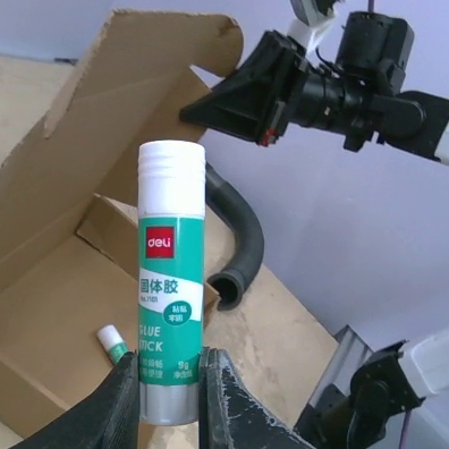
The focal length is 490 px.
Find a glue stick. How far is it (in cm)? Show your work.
Pixel: (168, 159)
Edges: (171, 141), (171, 424)
Size in pixels = 424 − 141 = 283 px
Real size ≈ 7.7 cm
Depth = focal length × real size ÷ size in pixels = 490 × 7.7 ÷ 283 = 13.3 cm
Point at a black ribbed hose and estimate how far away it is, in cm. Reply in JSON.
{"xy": [231, 280], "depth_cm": 64.8}
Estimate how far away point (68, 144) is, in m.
0.290
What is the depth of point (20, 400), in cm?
35.7
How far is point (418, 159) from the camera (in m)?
0.763
